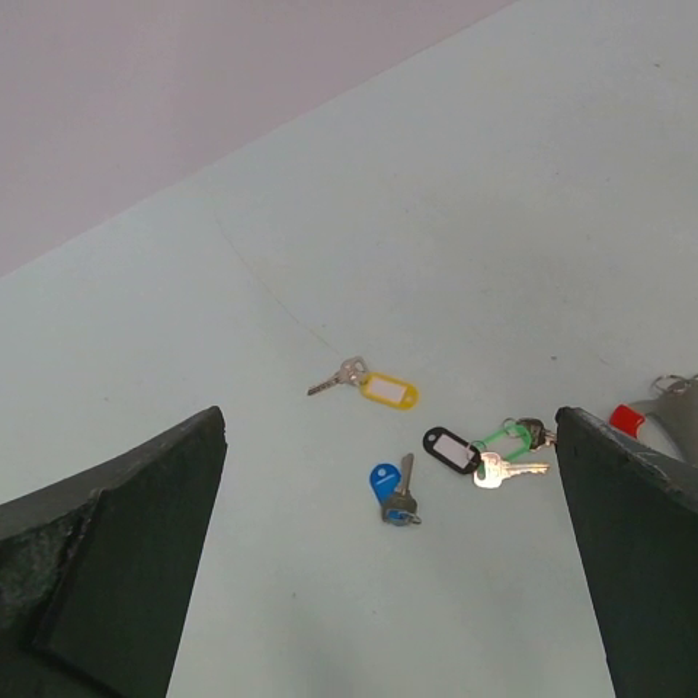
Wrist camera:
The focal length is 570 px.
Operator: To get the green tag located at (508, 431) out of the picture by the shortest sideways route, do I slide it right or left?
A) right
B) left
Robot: A
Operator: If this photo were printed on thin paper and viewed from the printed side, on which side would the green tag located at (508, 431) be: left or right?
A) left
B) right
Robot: B
